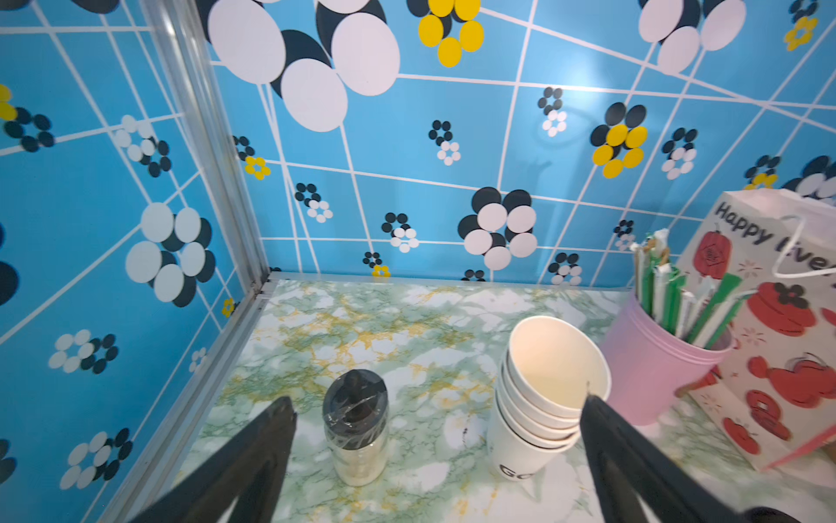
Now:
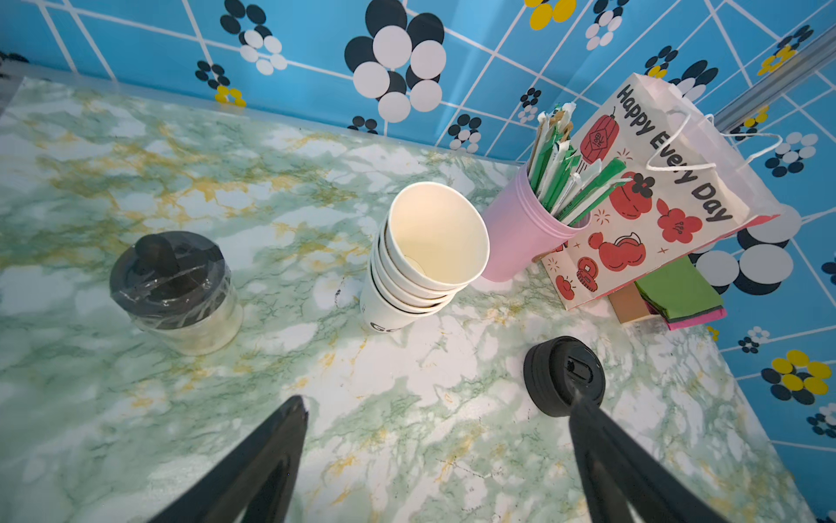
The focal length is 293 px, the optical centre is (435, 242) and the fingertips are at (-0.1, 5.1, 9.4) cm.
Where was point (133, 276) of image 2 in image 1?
[335, 403]
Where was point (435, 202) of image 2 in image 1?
[548, 333]
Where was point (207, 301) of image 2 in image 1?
[376, 426]
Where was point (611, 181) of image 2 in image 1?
[733, 295]
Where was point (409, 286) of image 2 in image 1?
[538, 415]
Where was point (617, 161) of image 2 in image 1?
[734, 274]
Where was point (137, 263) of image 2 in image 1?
[338, 392]
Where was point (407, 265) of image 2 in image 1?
[533, 392]
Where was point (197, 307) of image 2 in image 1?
[370, 431]
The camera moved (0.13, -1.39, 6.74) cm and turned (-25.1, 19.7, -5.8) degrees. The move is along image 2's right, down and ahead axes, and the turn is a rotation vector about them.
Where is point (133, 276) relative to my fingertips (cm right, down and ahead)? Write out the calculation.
In image 1: (335, 403)
Lens distortion: small
Without the rotation = (335, 403) rotated by (25.1, -19.7, 5.8) degrees = (214, 259)
Parallax in x = 214 - 133 = 81 px
Pixels from centre = 214 - 435 = -221 px
Depth = (focal length · move right - pixels from centre · move ahead) / parallax = (293 · 0.13 - (-221) · 6.74) / 81 = (38.09 - (-1489.54)) / 81 = 1527.63 / 81 = 18.9 cm
Right of the camera ≈ -19.6 cm
Down from the camera ≈ 2.1 cm
Offset = (right, down, depth) - fingertips = (-19.6, 2.1, 18.9) - (-0.1, 5.1, 9.4) = (-19.5, -3.0, 9.5) cm
If I closed now, would that point be between the fingertips? no
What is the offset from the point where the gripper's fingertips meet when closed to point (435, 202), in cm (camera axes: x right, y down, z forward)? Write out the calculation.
In image 1: (548, 333)
Lens distortion: small
Without the rotation = (548, 333) rotated by (25.1, -19.7, 5.8) degrees = (436, 204)
Parallax in y = 204 - 202 = 2 px, too small to triangulate
Estimated depth ≈ 25.4 cm
Right of the camera ≈ 0.0 cm
Down from the camera ≈ -3.3 cm
Offset = (right, down, depth) - fingertips = (0.0, -3.3, 25.4) - (-0.1, 5.1, 9.4) = (0.1, -8.4, 16.0) cm
If I closed now, would that point be between the fingertips? no
